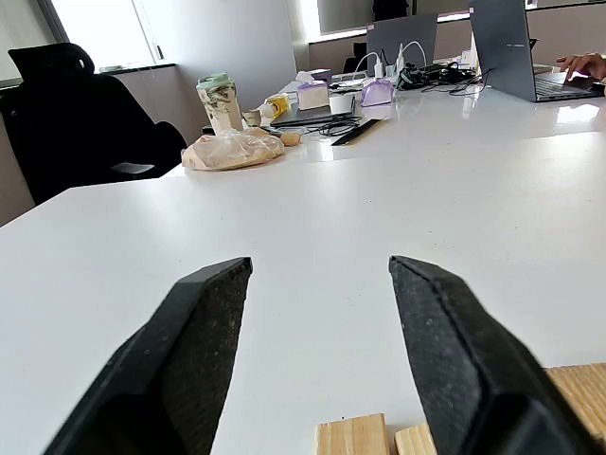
Input: How much more distant from the viewpoint is point (579, 297) than point (216, 361)? Round it. Don't use digits.
Output: Fourteen centimetres.
Input: How much more distant from the viewpoint is point (301, 420) than point (210, 300)? Round it. Don't use digits.
Output: Ten centimetres.
Input: Farther one, point (54, 302) or point (590, 60)?
Output: Point (590, 60).
Input: Is point (198, 370) nearer than 3.3 centimetres to the camera or not? Write 1 for yes and 0 for no.
Output: 0
Input: Judging from the image, how far is point (210, 300) from point (54, 302)? Round it. Don't use digits.
Output: Thirty-three centimetres.
Input: Length of the straight line joining point (590, 60) and point (301, 420)? Round it. Don't use digits.
Output: Ninety-eight centimetres.
